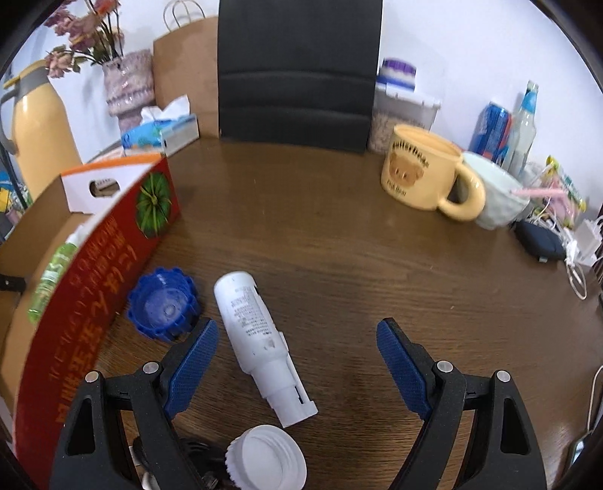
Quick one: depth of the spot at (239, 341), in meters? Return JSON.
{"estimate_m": 0.118}
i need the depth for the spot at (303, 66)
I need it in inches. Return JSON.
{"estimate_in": 10.2}
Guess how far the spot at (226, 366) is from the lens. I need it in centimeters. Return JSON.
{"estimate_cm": 12.8}
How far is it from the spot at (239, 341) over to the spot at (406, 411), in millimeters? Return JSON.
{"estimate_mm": 112}
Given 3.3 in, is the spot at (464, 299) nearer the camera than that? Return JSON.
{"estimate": false}
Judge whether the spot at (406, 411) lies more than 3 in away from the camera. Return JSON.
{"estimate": true}
